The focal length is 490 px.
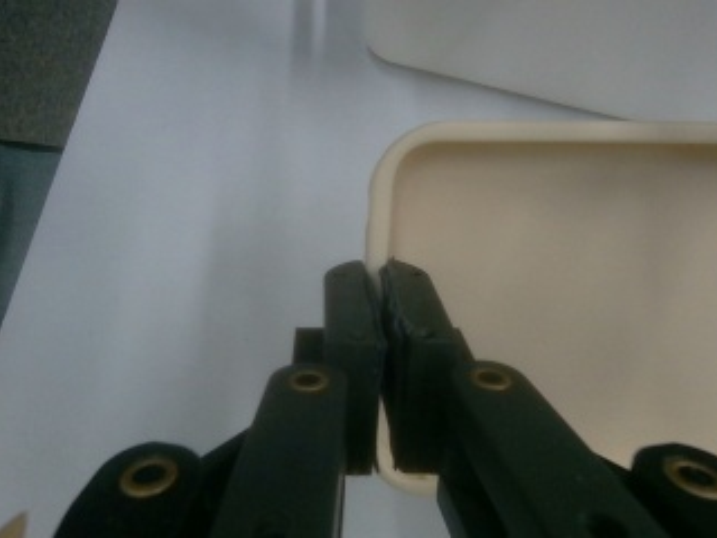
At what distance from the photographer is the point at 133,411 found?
158 mm

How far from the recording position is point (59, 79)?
0.921 m

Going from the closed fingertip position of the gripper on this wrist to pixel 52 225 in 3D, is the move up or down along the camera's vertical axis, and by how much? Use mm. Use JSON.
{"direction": "up", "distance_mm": 23}

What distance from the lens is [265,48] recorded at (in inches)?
9.55

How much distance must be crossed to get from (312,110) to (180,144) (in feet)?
0.215

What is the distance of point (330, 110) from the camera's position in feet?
0.778

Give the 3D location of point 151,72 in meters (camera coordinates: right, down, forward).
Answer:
(-0.095, -0.090, 0.217)

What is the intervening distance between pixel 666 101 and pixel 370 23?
170 millimetres

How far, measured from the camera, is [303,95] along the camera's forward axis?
0.237 meters

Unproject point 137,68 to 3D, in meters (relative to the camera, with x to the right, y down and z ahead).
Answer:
(-0.101, -0.092, 0.216)

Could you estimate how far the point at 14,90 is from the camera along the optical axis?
34.95 inches

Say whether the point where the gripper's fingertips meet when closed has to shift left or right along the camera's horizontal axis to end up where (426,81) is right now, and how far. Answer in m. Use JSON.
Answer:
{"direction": "right", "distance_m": 0.035}

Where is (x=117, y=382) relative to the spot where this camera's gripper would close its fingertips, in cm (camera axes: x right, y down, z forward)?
(-8.4, 3.2, 4.7)

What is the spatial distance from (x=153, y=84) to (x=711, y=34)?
26.2 centimetres

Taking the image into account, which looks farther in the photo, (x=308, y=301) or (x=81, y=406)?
(x=308, y=301)

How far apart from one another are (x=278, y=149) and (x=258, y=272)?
6.2 centimetres

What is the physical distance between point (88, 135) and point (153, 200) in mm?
41

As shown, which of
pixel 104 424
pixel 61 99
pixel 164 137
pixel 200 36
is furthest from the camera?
pixel 61 99

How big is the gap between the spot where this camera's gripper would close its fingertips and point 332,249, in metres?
0.094

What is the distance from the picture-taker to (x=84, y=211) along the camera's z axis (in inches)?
7.14

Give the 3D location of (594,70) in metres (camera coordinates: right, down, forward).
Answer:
(0.122, -0.103, 0.259)

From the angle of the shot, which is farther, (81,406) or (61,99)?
(61,99)

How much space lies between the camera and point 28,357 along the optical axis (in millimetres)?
156

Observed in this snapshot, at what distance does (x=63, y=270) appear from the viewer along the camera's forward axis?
171 mm

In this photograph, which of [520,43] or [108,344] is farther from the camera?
[520,43]

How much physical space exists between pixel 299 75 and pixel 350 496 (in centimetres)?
19.2

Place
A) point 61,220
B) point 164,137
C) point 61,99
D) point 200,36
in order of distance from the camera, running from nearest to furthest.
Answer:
point 61,220, point 164,137, point 200,36, point 61,99
